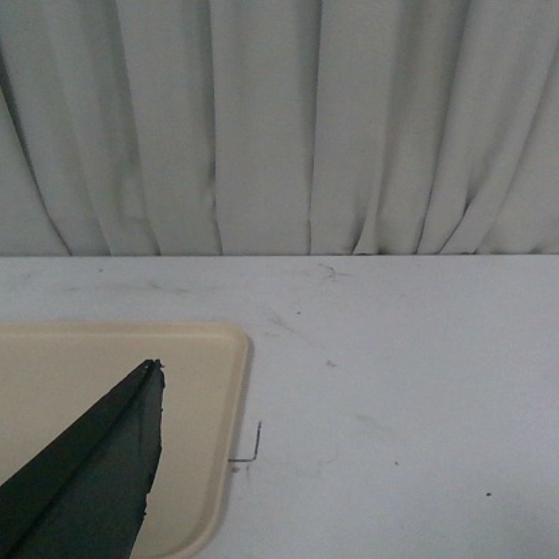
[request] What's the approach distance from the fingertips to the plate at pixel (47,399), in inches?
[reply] Approx. 9.2 inches.
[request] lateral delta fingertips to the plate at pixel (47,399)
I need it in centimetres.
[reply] From here, 22.7 centimetres left.
